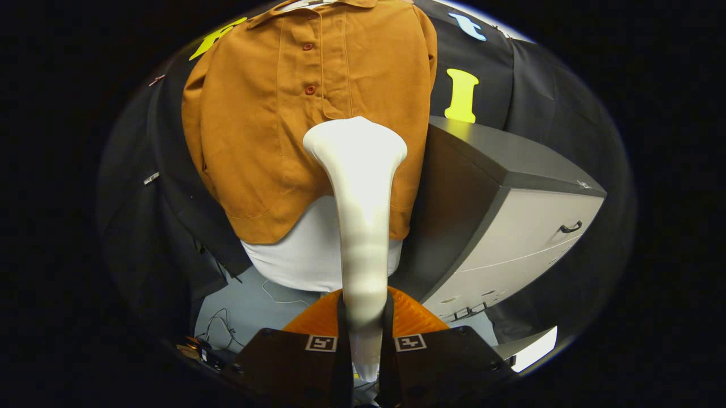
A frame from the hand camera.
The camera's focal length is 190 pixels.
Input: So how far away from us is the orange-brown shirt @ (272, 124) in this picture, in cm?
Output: 19.9cm
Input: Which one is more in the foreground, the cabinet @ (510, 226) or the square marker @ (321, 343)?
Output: The square marker
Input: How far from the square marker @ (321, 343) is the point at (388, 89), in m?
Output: 0.284m
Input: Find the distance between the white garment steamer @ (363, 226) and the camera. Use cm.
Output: 11.2cm
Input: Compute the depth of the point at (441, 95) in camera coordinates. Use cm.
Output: 54.1cm
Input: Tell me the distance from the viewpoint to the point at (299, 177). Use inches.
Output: 9.6in
